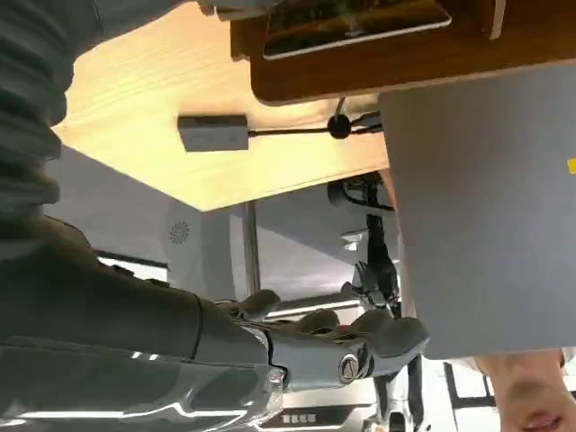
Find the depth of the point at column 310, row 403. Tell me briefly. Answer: The depth is 211.7 inches.
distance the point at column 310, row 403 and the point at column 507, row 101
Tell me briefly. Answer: My estimate is 226.0 inches.
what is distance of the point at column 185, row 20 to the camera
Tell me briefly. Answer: That's 11.6 inches.
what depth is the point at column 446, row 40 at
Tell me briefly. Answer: Depth: 5.9 inches.
